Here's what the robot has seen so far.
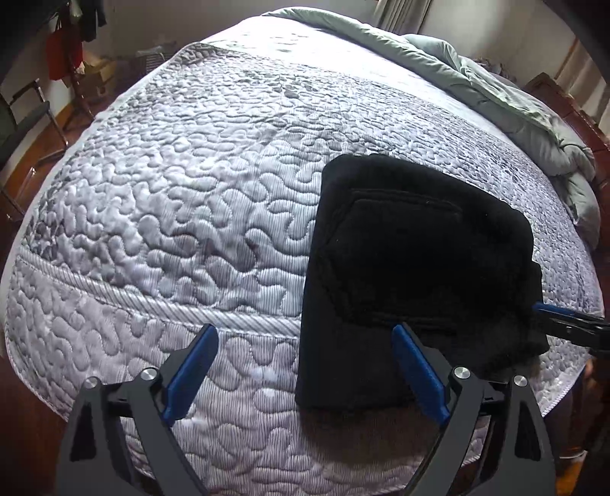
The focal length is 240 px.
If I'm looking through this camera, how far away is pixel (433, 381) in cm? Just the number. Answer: 6.5
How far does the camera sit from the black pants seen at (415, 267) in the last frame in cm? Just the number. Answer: 14.6
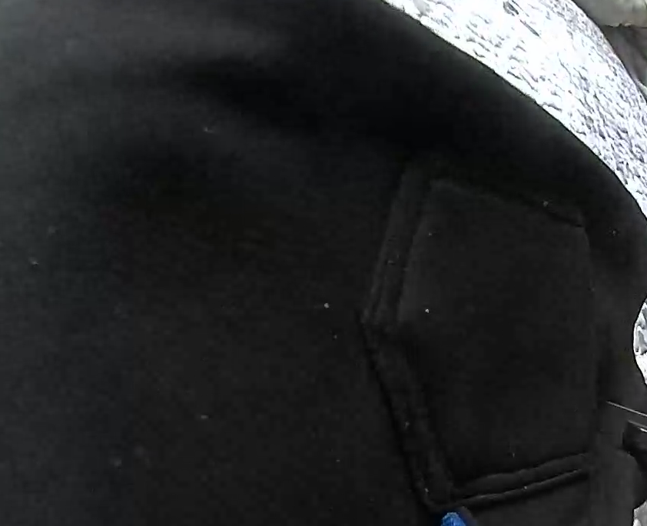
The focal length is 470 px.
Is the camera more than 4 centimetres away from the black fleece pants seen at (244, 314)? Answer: Yes.
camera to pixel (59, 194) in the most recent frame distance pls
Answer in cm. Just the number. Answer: 7.0
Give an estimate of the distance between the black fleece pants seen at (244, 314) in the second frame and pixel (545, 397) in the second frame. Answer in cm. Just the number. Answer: 10.4
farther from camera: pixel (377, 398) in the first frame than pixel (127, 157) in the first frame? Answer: No.
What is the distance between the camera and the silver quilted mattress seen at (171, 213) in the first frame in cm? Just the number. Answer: 18.4
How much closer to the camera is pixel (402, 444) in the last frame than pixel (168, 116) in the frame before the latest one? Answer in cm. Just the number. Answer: 14.9
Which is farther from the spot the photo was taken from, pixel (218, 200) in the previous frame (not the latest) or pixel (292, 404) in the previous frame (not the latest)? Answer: pixel (218, 200) in the previous frame (not the latest)
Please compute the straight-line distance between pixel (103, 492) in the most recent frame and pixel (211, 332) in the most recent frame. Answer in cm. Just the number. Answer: 3.4
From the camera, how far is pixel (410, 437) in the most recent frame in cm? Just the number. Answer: 10.7
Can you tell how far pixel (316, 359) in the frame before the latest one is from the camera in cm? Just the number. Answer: 14.0
